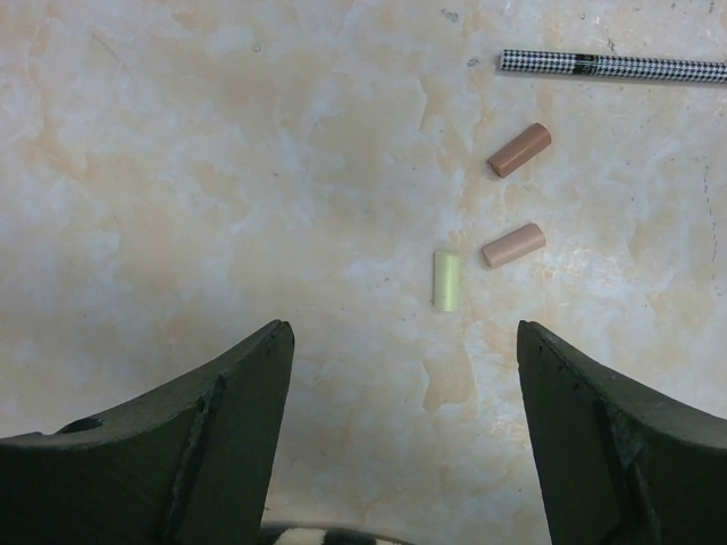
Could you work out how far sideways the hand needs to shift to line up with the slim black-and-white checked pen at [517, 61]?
right: 5.5 centimeters

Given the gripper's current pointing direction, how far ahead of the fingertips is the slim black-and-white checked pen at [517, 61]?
around 14.9 centimeters

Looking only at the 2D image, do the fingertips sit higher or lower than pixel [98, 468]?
higher

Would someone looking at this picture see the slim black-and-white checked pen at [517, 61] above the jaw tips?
yes

